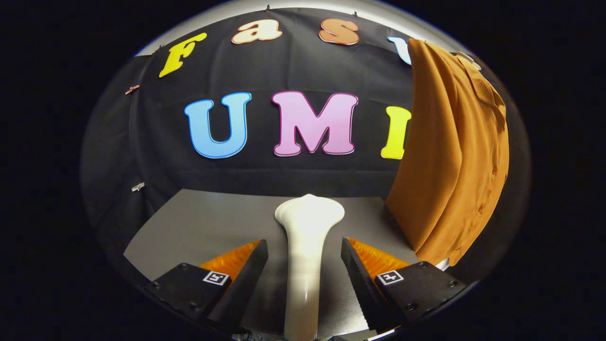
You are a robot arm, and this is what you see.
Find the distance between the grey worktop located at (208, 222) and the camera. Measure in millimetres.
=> approx. 262 mm
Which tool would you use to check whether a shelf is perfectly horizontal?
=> A spirit level
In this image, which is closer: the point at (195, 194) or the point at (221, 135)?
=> the point at (195, 194)
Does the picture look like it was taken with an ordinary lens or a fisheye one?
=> A fisheye lens, with dark rounded edges
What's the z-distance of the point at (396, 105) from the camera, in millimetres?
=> approx. 649 mm
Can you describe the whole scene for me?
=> A two-fingered gripper with orange pads reaches over a grey surface, with a smooth white object that has a rounded top standing between its fingers. An orange-brown garment hangs on the right, and colourful letters are fixed to a black cloth backdrop behind.
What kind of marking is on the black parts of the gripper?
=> Each side carries a small square black-and-white marker, like a printed tag.
